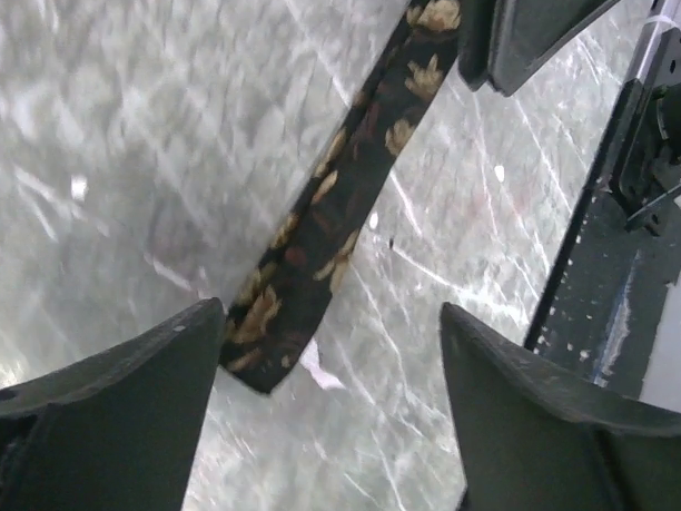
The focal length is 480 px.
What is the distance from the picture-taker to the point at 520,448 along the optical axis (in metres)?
0.081

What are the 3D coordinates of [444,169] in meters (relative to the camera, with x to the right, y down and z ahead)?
(0.064, -0.052, 0.293)

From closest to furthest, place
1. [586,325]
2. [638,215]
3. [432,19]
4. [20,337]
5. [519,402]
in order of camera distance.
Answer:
1. [519,402]
2. [20,337]
3. [432,19]
4. [586,325]
5. [638,215]

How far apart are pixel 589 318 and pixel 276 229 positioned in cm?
24.3

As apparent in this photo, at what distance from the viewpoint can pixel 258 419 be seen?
0.224 metres

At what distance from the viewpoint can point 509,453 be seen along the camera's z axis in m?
0.086

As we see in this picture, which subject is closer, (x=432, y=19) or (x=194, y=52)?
(x=194, y=52)

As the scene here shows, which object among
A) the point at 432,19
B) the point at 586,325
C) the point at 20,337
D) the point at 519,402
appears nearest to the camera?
the point at 519,402

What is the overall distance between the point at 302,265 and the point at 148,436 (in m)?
0.128

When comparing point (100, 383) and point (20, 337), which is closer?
point (100, 383)

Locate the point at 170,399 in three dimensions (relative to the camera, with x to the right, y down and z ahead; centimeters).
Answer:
(-3.8, 3.3, 10.9)

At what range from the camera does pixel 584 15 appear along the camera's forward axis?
0.177 meters

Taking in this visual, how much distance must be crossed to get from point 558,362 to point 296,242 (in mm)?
211

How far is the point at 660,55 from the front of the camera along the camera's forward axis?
0.415 meters

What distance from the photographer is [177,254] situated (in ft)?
0.705

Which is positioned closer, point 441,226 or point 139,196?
point 139,196

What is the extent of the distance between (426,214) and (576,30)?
12.7cm

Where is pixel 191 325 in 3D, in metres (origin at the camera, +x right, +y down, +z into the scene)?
(-0.037, 0.018, 0.122)

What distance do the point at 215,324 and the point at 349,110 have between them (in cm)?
16.1

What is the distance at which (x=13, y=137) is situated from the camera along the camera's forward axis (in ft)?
0.623

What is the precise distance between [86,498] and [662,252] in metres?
0.444

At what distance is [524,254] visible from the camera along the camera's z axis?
319mm

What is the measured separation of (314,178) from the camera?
0.803ft
